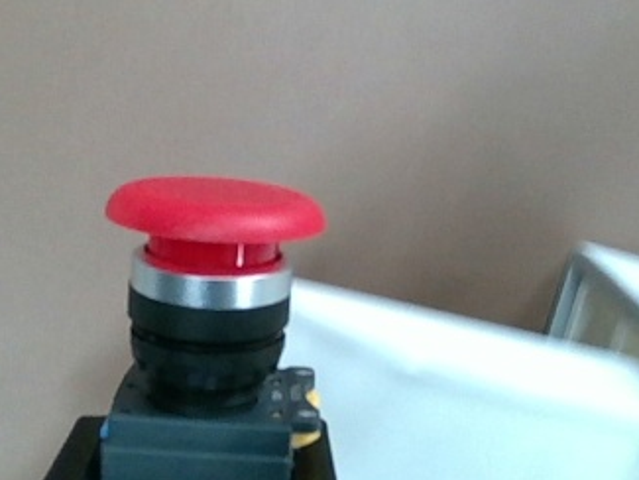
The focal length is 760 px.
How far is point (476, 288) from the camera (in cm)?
44.8
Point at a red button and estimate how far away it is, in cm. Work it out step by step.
Position in the image: (213, 209)
Opposite edges: (124, 226), (323, 226)
Size in the image = 323 − 124 = 199 px
Actual size ≈ 3.6 cm
Depth = focal length × actual size ÷ size in the image = 760 × 3.6 ÷ 199 = 13.7 cm
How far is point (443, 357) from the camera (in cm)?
29.0
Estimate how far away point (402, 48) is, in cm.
42.9
